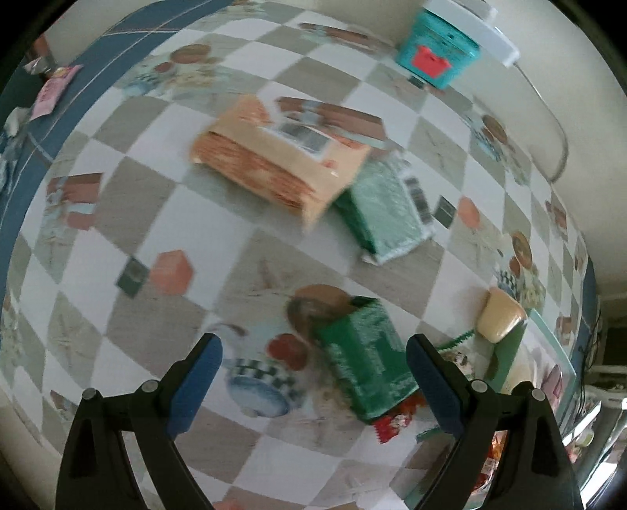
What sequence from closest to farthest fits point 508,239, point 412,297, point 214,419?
point 214,419 < point 412,297 < point 508,239

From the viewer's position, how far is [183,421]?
0.062 m

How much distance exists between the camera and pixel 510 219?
0.654 ft

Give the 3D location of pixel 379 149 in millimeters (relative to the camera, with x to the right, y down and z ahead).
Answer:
(55, -98, 173)

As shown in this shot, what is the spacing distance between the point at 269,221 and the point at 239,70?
0.161 meters

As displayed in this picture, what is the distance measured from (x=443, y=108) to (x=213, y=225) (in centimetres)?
27.3

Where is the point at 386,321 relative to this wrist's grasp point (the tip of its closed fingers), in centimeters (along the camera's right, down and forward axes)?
(4.3, -0.5, 0.2)

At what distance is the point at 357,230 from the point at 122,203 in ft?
0.563

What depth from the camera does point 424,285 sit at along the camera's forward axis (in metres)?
0.167

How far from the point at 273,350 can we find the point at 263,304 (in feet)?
0.098

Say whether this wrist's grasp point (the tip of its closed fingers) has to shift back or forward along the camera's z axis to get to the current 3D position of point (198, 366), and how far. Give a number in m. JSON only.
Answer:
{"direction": "back", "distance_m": 0.049}

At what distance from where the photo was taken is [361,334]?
0.422 ft

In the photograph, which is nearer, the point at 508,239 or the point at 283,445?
the point at 283,445

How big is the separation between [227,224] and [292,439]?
15.3 cm

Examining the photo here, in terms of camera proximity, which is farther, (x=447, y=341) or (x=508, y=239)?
(x=508, y=239)

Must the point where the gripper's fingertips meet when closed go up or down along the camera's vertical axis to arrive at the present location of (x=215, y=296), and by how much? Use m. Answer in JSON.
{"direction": "up", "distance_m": 0.018}

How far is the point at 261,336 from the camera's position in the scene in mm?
142

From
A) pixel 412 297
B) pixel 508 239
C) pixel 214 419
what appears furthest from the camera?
pixel 508 239

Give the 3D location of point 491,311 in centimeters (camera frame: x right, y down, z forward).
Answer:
(14.8, 3.5, 15.7)

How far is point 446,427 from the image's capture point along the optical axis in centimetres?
6.3

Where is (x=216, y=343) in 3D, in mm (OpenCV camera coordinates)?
(-44, 34, 102)

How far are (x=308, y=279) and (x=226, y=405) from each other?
0.100 metres

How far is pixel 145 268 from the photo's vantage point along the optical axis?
132 millimetres

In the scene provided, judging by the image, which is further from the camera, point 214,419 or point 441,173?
point 441,173

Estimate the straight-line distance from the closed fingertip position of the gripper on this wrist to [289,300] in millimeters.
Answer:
27

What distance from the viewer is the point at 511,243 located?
0.195 meters

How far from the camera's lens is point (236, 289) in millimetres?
143
